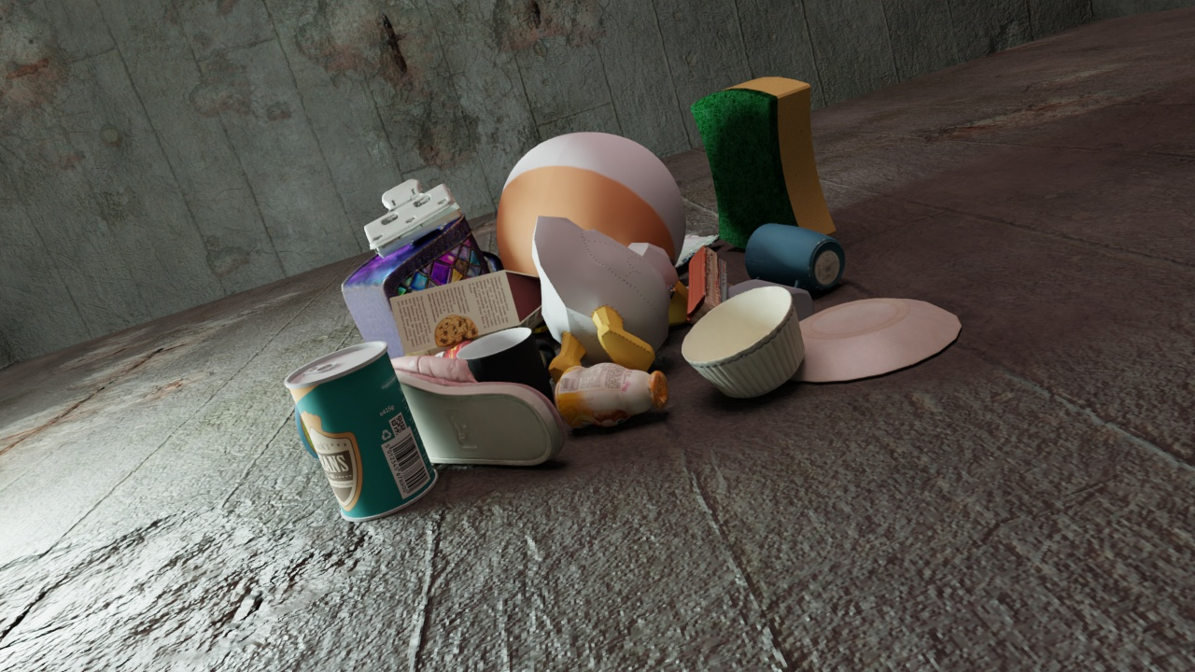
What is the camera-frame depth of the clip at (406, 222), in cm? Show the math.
Edges: (365, 234), (450, 191)
Real span parallel to the image plane ≈ 12.9 cm
Span in the image = sqrt((450 - 365)^2 + (234 - 191)^2) = 95 px
Focal length ≈ 860 px
Distance = focal length * real span / span in the image = 860 * 12.9 / 95 = 116.8 cm
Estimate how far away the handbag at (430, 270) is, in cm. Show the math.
Edges: (359, 332), (472, 232)
Real span parallel to the image plane ≈ 21.0 cm
Span in the image = sqrt((472 - 359)^2 + (332 - 232)^2) = 151 px
Distance = focal length * real span / span in the image = 860 * 21.0 / 151 = 119.6 cm
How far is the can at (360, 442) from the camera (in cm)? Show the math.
Edges: (328, 354), (391, 512)
Real span parallel to the image plane ≈ 16.5 cm
Span in the image = sqrt((391 - 328)^2 + (512 - 354)^2) = 170 px
Distance = focal length * real span / span in the image = 860 * 16.5 / 170 = 83.5 cm
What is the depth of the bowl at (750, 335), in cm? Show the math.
Edges: (681, 346), (804, 346)
Real span parallel to the image plane ≈ 11.7 cm
Span in the image = 804 - 681 = 123 px
Distance = focal length * real span / span in the image = 860 * 11.7 / 123 = 81.8 cm
